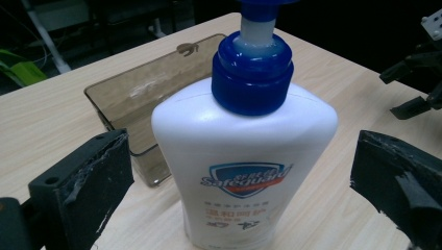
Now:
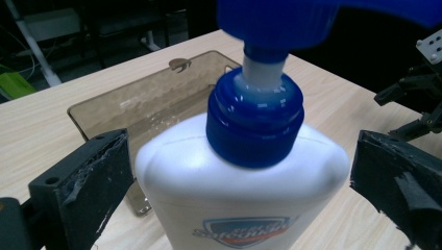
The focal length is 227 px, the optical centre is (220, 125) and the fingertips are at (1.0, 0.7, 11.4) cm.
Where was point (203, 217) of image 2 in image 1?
[210, 163]
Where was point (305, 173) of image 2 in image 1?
[298, 123]
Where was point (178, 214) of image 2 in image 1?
[189, 161]
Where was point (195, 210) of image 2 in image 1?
[203, 157]
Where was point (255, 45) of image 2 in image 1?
[250, 5]
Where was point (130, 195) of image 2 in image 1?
[145, 168]
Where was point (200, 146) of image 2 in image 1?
[207, 101]
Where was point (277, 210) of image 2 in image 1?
[273, 156]
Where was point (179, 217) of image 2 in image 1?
[190, 165]
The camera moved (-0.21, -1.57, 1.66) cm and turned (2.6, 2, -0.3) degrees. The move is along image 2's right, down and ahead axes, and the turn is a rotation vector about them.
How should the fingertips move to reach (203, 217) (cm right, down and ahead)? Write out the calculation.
Match in image 1: (210, 163)
Lens distortion: small
With the camera's turn undone = (210, 163) rotated by (-2.6, -2, 0.3) degrees = (202, 174)
Parallax in y = 174 - 217 = -43 px
Pixels from centre = 174 - 125 = 49 px
Depth = (focal length × move down - pixels from centre × move ahead) / parallax = (227 × (-1.57) - 49 × 1.66) / (-43) = (-356.39 - 81.34) / (-43) = -437.73 / (-43) = 10.2 cm
Right of the camera = (x - centre x) × depth / focal length = (203 - 220) × 10.2 / 227 = -0.8 cm
Down from the camera = (y - centre y) × depth / focal length = (217 - 125) × 10.2 / 227 = 4.1 cm
From the fingertips = (right, down, depth) - fingertips = (-0.8, 4.1, 10.2) - (1.0, 0.7, 11.4) = (-1.8, 3.4, -1.2) cm
Would the fingertips close on that exact spot? no
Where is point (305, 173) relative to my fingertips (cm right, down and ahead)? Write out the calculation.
Match in image 1: (298, 123)
Lens distortion: small
With the camera's turn undone = (298, 123) rotated by (-2.6, -2, 0.3) degrees = (289, 134)
Parallax in y = 134 - 173 = -39 px
Pixels from centre = 134 - 125 = 9 px
Depth = (focal length × move down - pixels from centre × move ahead) / parallax = (227 × (-1.57) - 9 × 1.66) / (-39) = (-356.39 - 14.94) / (-39) = -371.33 / (-39) = 9.5 cm
Right of the camera = (x - centre x) × depth / focal length = (305 - 220) × 9.5 / 227 = 3.6 cm
Down from the camera = (y - centre y) × depth / focal length = (173 - 125) × 9.5 / 227 = 2.0 cm
From the fingertips = (right, down, depth) - fingertips = (3.6, 2.0, 9.5) - (1.0, 0.7, 11.4) = (2.6, 1.3, -1.9) cm
Would the fingertips close on that exact spot? maybe
